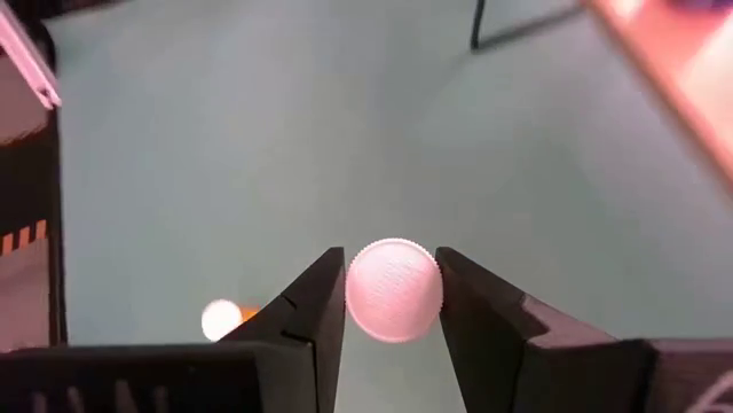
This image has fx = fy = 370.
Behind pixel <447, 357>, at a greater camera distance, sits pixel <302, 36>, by 12 cm.
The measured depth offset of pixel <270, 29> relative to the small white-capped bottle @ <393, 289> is 31 cm.
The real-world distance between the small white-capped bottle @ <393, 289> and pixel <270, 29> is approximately 40 cm.
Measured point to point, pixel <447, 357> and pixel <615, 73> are 30 cm apart.
